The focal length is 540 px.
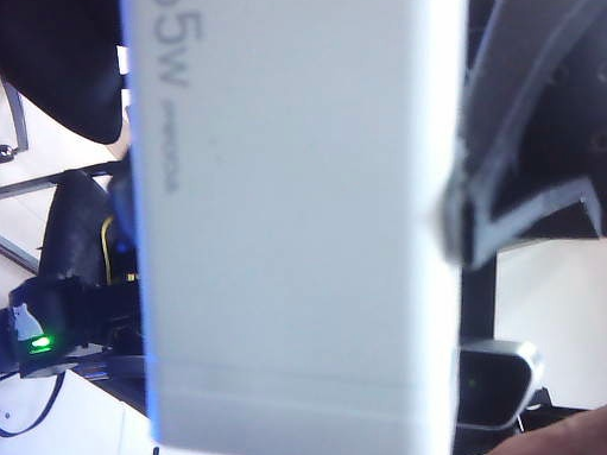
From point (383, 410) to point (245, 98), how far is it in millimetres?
47

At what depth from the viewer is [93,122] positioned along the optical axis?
1391 mm

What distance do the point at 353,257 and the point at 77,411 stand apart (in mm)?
629

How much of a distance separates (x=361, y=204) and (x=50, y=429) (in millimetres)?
602

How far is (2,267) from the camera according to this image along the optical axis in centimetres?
147.6

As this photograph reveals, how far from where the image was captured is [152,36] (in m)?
0.073

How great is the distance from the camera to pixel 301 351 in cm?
7.7

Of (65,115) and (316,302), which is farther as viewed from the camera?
(65,115)

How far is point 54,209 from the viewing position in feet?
3.976

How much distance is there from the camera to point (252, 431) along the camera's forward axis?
80 mm

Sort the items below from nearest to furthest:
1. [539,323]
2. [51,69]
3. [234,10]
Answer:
[234,10] → [51,69] → [539,323]

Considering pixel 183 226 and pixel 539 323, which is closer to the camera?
pixel 183 226

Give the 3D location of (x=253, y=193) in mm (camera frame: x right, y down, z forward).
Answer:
(-7, -5, 76)

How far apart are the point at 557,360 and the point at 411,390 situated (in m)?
3.971

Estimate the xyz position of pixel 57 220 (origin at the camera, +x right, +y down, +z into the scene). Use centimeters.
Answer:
(-52.2, -1.5, 118.5)

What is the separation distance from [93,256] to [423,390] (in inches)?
49.40

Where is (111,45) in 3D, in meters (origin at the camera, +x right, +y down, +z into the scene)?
(-0.506, -0.479, 1.472)

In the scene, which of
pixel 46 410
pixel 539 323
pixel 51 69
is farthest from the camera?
pixel 539 323

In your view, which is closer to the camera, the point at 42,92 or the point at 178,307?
the point at 178,307

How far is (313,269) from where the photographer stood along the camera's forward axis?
7.6 cm

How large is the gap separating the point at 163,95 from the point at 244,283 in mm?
28

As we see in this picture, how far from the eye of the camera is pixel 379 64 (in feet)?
0.230

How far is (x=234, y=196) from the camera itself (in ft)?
0.253
